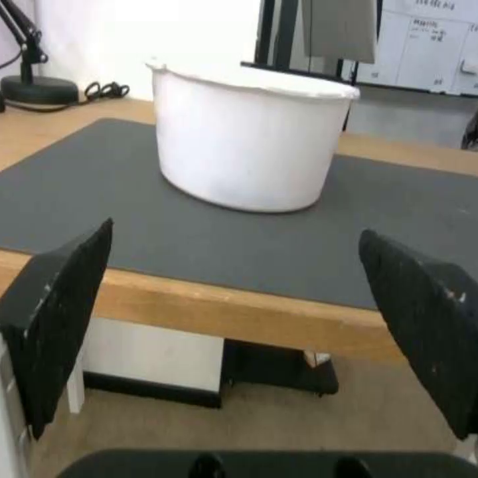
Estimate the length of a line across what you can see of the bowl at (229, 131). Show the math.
Real size ≈ 18.4 cm
Edge pixels: (154, 114), (332, 156)
Size in pixels = sqrt((332 - 154)^2 + (156 - 114)^2) = 183 px
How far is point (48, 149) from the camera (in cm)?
40.6
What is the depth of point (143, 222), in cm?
28.3
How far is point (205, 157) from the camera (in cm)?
30.1
